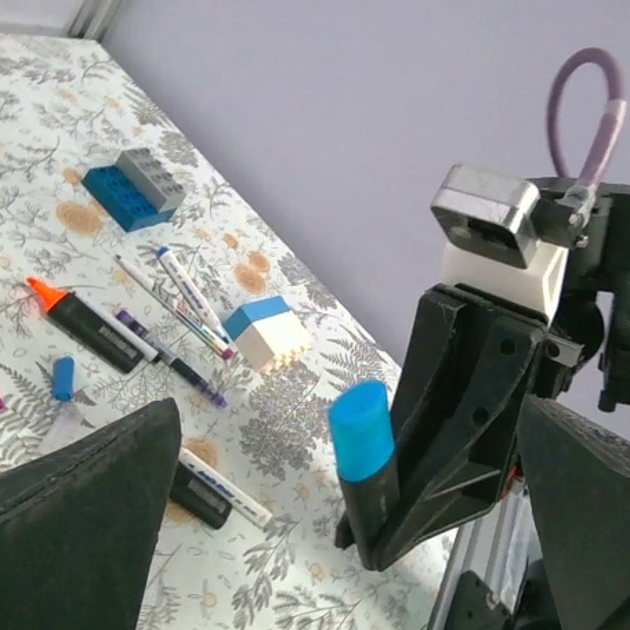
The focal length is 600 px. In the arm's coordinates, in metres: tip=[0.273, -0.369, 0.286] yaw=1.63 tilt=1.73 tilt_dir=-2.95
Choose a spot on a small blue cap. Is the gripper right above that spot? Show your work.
Small blue cap: pixel (64, 366)
Where the gripper would land: below the picture
Gap right in the picture ≈ -0.051 m
Gap up in the picture ≈ 0.208 m
Picture right, in the arm's axes = (cos(yaw), sin(yaw)) = (cos(1.63), sin(1.63)) = (-0.059, 0.998)
Picture up, in the arm's axes = (-sin(yaw), cos(yaw)) = (-0.998, -0.059)
Move = gap right × picture right + gap up × picture up = -0.051 × (-0.059, 0.998) + 0.208 × (-0.998, -0.059) = (-0.205, -0.063) m
Goal = tip + move = (0.273, -0.369) + (-0.205, -0.063) = (0.068, -0.432) m
Length of the move = √((-0.205)² + (-0.063)²) = 0.214 m
Lined up (within 0.02 m)? 0.214 ≥ 0.02, so no
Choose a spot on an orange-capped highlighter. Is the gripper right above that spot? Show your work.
Orange-capped highlighter: pixel (80, 321)
Where the gripper would land: below the picture
Gap right in the picture ≈ -0.057 m
Gap up in the picture ≈ 0.247 m
Picture right, in the arm's axes = (cos(yaw), sin(yaw)) = (cos(1.63), sin(1.63)) = (-0.059, 0.998)
Picture up, in the arm's axes = (-sin(yaw), cos(yaw)) = (-0.998, -0.059)
Move = gap right × picture right + gap up × picture up = -0.057 × (-0.059, 0.998) + 0.247 × (-0.998, -0.059) = (-0.243, -0.071) m
Goal = tip + move = (0.273, -0.369) + (-0.243, -0.071) = (0.030, -0.440) m
Length of the move = √((-0.243)² + (-0.071)²) = 0.253 m
Lined up (within 0.02 m)? 0.253 ≥ 0.02, so no
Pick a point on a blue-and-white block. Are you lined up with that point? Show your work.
Blue-and-white block: pixel (267, 332)
Where the gripper would land: below the picture
Gap right in the picture ≈ 0.085 m
Gap up in the picture ≈ 0.334 m
Picture right, in the arm's axes = (cos(yaw), sin(yaw)) = (cos(1.63), sin(1.63)) = (-0.059, 0.998)
Picture up, in the arm's axes = (-sin(yaw), cos(yaw)) = (-0.998, -0.059)
Move = gap right × picture right + gap up × picture up = 0.085 × (-0.059, 0.998) + 0.334 × (-0.998, -0.059) = (-0.338, 0.065) m
Goal = tip + move = (0.273, -0.369) + (-0.338, 0.065) = (-0.065, -0.304) m
Length of the move = √((-0.338)² + 0.065²) = 0.344 m
Lined up (within 0.02 m)? 0.344 ≥ 0.02, so no
